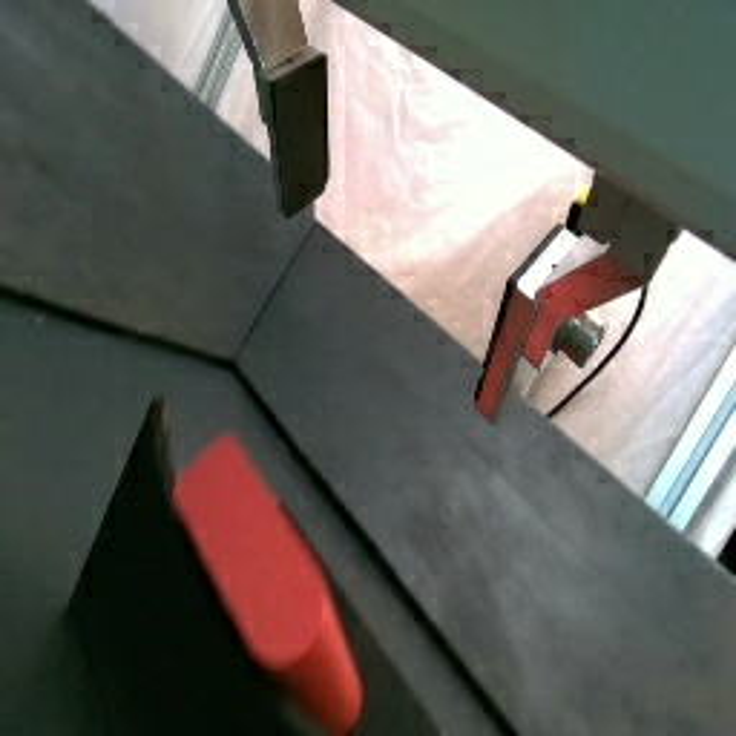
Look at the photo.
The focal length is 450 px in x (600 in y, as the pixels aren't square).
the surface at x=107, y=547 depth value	0.170 m
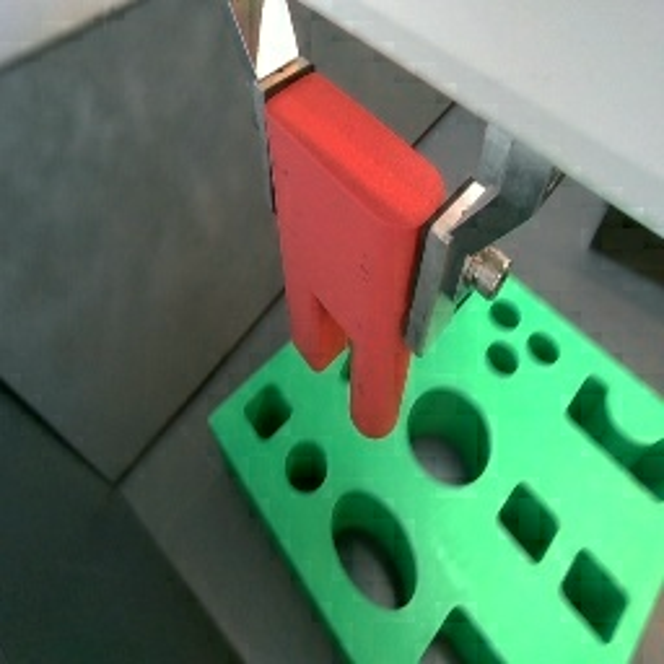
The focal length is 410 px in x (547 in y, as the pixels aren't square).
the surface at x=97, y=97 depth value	0.293 m
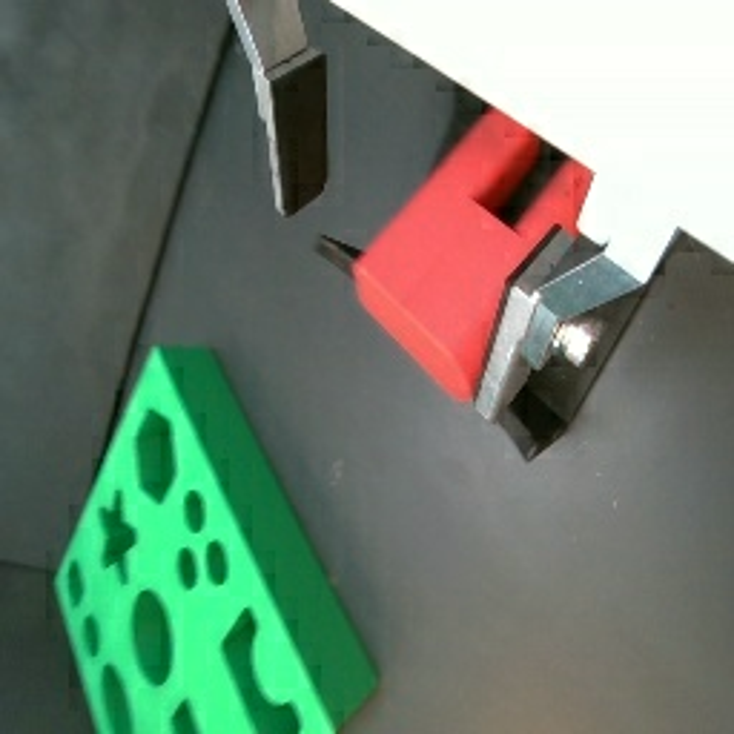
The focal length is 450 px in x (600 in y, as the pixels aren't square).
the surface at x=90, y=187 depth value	0.371 m
